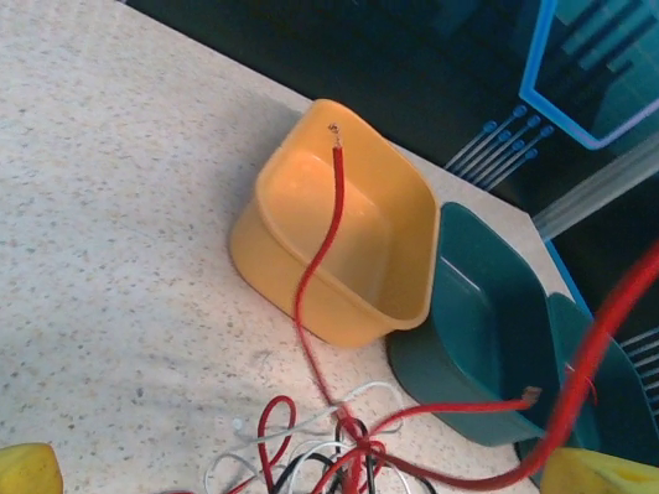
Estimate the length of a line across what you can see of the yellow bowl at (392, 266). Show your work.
Actual size ≈ 16.3 cm
Edges: (261, 168), (430, 298)
Size in the image = √((430 − 261)² + (298 − 168)²) = 213 px
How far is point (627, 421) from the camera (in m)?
0.538
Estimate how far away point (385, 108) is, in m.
0.635
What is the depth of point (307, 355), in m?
0.364
